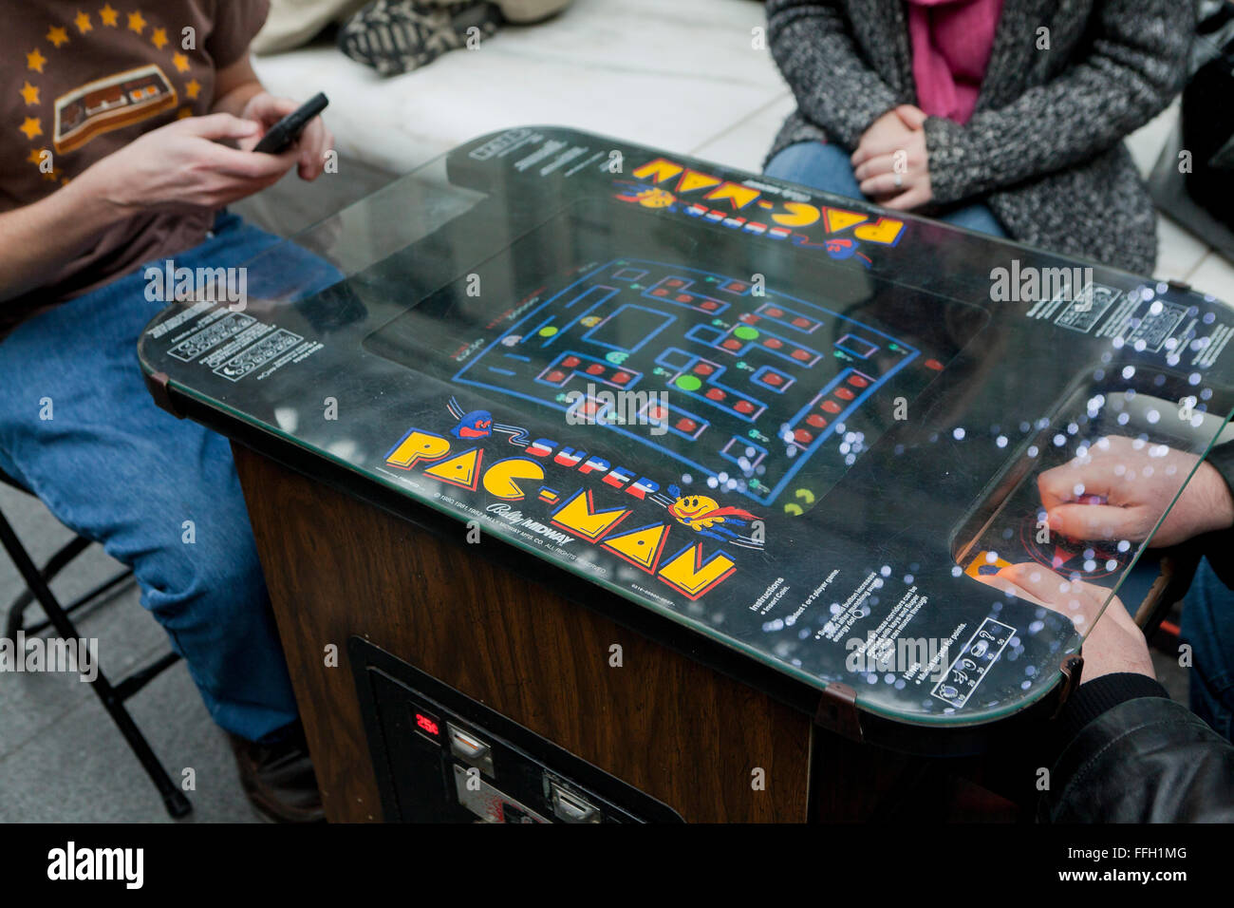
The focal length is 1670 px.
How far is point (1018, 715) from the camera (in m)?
1.34
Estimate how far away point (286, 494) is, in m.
1.68
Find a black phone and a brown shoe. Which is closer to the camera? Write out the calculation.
Black phone: pixel (291, 126), depth ≈ 182.5 cm
Brown shoe: pixel (279, 779), depth ≈ 209.5 cm
Comparison: 182.5 < 209.5
Closer: black phone
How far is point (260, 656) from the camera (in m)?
1.95
